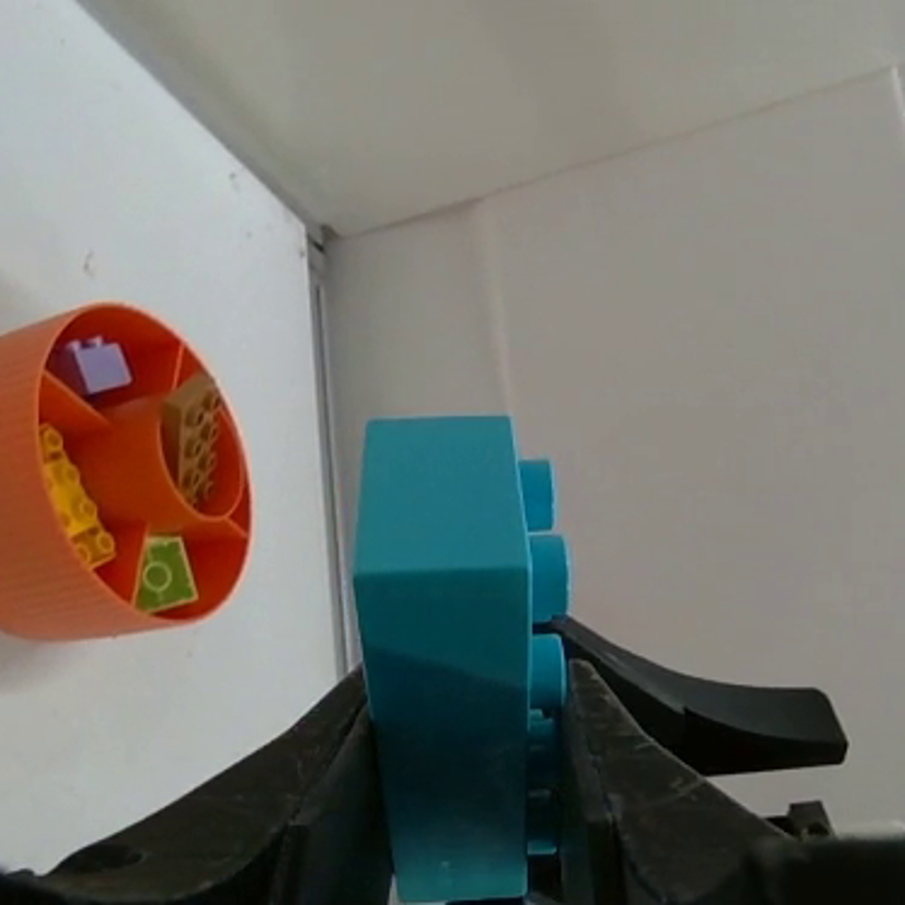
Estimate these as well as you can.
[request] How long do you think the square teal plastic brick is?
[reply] 7cm
